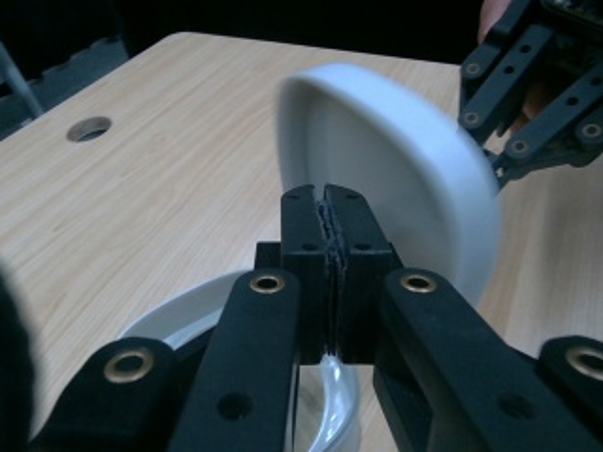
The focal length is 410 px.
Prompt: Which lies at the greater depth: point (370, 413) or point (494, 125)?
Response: point (370, 413)

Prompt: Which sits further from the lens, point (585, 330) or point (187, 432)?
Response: point (585, 330)

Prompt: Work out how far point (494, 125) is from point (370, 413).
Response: around 154 millimeters

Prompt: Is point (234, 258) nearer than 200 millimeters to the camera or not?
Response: no

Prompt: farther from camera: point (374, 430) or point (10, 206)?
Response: point (10, 206)

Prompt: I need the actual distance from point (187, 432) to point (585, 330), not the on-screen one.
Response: around 265 millimeters

